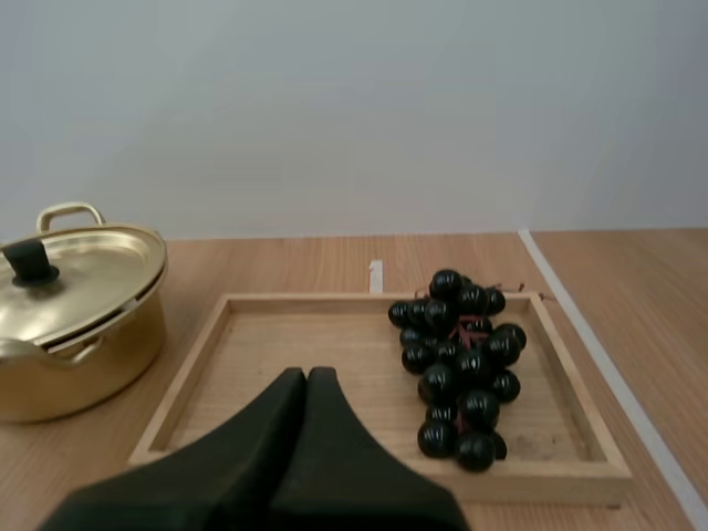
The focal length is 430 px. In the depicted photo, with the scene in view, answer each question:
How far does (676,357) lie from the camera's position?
1.021 feet

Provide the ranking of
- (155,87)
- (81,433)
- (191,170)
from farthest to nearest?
1. (191,170)
2. (155,87)
3. (81,433)

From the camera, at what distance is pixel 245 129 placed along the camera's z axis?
17.27 inches

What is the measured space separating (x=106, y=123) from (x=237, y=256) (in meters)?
0.19

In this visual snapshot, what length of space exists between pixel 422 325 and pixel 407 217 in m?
0.21

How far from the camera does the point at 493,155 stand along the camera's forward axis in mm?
444

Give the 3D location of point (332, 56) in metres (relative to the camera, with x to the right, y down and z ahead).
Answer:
(-0.023, -0.198, 0.397)

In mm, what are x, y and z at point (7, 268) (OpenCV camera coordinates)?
(-262, -1, 318)

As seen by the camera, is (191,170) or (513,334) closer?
(513,334)

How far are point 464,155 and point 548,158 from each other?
0.287 ft

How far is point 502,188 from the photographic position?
18.24 inches

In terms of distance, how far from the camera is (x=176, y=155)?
457 millimetres

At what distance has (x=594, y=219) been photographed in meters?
0.48

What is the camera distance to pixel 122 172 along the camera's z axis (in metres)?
0.47

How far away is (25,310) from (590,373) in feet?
1.25

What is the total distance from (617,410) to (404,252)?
24.9 centimetres

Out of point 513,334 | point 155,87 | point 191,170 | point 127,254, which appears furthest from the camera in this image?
point 191,170

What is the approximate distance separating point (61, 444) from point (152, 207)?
29.2cm

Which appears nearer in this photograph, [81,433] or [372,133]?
[81,433]

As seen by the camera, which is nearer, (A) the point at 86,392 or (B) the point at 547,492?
(B) the point at 547,492

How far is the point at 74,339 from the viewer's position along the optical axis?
0.830 feet

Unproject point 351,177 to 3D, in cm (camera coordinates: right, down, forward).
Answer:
(-0.6, -10.0, 46.4)

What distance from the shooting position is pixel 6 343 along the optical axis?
219 millimetres
